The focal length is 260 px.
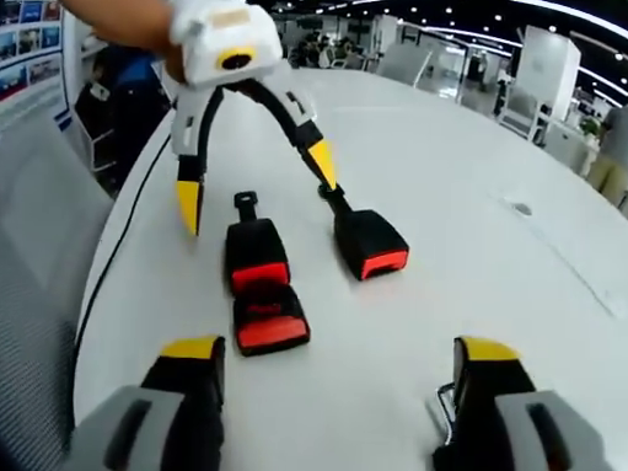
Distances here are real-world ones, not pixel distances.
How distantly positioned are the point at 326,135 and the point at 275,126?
118 millimetres

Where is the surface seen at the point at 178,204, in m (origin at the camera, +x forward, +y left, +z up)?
(0.303, 0.176, 0.038)

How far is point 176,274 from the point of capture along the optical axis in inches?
8.73

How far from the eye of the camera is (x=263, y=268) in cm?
19.6

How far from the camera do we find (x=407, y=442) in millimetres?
123

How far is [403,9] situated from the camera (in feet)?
13.95

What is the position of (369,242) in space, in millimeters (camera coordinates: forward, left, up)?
(220, -48, -6)

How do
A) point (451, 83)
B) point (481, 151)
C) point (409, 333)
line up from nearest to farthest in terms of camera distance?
point (409, 333)
point (481, 151)
point (451, 83)

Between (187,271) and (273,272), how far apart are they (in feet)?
0.31

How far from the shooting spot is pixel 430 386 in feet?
0.50

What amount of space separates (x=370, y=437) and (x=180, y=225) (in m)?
0.28

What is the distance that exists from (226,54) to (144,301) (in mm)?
214

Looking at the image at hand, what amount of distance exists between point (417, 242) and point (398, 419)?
0.18 meters

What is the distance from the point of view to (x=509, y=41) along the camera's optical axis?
3128mm

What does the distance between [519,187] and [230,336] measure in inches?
21.21

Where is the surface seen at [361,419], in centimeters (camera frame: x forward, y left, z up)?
(13.8, -3.0, -12.2)

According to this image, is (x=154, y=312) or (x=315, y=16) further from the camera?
(x=315, y=16)

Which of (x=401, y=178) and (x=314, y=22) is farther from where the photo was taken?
(x=314, y=22)

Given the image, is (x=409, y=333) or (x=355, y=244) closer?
(x=409, y=333)

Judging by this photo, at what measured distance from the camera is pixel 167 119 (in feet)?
1.96

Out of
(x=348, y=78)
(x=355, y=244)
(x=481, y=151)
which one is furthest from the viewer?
(x=348, y=78)

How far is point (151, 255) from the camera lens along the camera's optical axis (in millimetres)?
237

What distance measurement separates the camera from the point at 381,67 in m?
1.47
